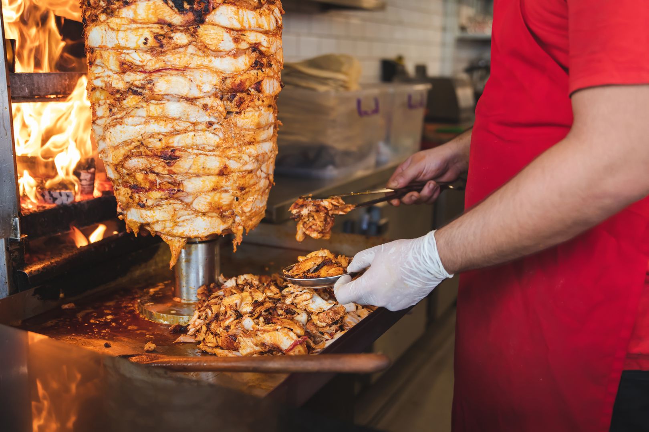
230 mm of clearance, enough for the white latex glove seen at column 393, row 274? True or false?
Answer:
true
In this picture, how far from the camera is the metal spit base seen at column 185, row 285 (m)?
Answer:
1.480 m
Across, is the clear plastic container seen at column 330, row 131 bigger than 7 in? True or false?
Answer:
true
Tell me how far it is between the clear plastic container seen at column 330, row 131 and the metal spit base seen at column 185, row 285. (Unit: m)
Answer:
0.966 m
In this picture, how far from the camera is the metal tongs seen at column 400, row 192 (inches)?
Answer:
61.8 in
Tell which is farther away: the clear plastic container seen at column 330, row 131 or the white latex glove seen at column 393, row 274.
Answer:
the clear plastic container
